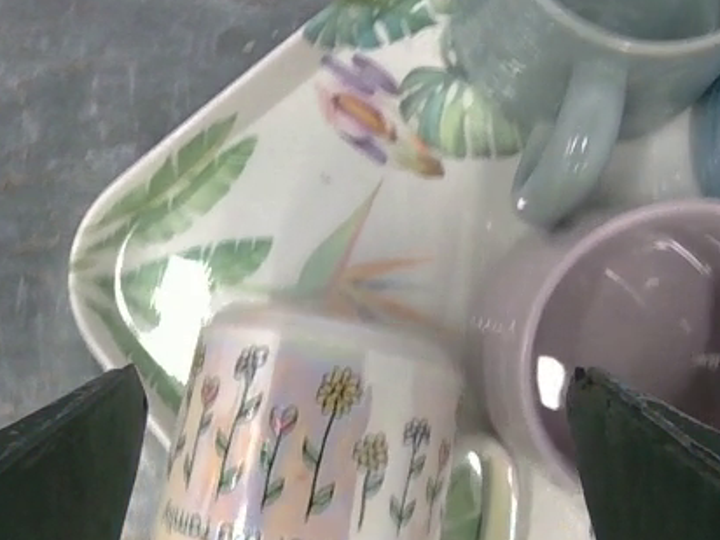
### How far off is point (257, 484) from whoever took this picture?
19.5 cm

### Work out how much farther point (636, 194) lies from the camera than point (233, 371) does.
7.7 cm

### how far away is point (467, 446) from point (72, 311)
16.3 cm

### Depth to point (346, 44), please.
29.3 cm

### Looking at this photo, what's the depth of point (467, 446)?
28.1 cm

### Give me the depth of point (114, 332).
28.7 cm

